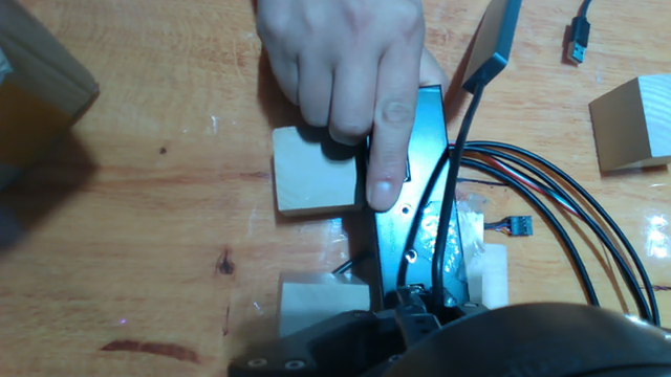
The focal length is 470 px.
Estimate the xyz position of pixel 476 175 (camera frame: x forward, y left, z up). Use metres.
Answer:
(0.322, -0.091, 0.010)

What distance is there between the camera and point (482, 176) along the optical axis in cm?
32.2

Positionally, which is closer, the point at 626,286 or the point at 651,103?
the point at 651,103

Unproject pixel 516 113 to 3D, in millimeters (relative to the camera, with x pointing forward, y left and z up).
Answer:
(328, -120, 53)

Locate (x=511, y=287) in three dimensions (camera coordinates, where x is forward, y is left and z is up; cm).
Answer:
(31.2, -11.1, -6.4)

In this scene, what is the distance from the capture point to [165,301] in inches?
11.93

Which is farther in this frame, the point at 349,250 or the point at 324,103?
the point at 349,250

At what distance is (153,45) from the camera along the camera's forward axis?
12.78 inches

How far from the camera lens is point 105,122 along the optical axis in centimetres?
31.6

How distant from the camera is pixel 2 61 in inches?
7.15

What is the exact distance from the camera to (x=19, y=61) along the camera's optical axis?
9.37 inches

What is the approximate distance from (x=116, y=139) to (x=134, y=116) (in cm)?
1.9

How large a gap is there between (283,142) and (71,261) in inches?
6.30

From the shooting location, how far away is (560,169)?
32.4 cm

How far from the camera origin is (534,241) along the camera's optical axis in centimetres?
31.7

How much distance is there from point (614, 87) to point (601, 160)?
0.055 m

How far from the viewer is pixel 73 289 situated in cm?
30.1

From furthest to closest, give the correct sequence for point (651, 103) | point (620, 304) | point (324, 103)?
1. point (620, 304)
2. point (651, 103)
3. point (324, 103)

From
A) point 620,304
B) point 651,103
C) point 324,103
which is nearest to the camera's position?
point 324,103

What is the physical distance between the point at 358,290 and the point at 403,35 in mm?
131

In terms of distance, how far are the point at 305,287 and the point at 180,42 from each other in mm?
192

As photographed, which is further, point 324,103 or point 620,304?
point 620,304

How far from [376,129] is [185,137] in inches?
6.05
